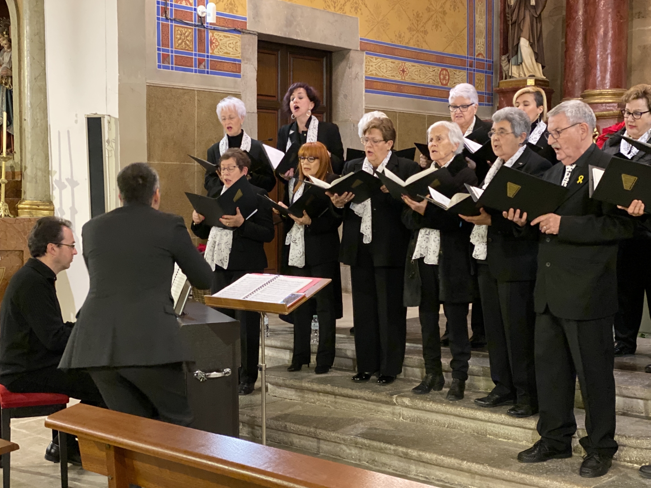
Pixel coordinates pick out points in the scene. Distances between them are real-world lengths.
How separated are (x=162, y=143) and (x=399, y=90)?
10.0 ft

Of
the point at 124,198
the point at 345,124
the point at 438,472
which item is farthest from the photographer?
the point at 345,124

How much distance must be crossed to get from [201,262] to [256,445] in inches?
41.5

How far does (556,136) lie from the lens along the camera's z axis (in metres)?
3.42

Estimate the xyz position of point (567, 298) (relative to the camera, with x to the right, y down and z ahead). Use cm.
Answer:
(104, 23, 334)

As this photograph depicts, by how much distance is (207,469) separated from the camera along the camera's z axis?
2037 millimetres

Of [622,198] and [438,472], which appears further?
[438,472]

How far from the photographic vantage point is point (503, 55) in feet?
30.7

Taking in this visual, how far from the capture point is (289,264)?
4957 millimetres

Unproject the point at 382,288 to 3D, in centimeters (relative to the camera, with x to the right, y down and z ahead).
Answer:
(34, 26, 457)

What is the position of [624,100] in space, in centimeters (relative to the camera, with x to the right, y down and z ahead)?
(174, -83, 453)

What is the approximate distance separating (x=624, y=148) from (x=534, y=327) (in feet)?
4.56

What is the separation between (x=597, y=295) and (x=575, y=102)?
2.77ft

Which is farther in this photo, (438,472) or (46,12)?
(46,12)

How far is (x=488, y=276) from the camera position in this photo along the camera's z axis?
4.04 metres

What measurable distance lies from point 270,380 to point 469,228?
1.72 m

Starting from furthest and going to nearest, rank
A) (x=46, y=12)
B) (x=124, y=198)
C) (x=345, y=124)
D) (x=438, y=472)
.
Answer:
(x=345, y=124), (x=46, y=12), (x=438, y=472), (x=124, y=198)

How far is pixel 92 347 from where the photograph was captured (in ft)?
9.62

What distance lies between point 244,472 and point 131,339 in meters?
1.12

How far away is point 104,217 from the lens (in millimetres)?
2982

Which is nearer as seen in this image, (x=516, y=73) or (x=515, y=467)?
(x=515, y=467)

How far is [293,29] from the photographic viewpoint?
24.7ft

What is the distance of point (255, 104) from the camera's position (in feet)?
23.8
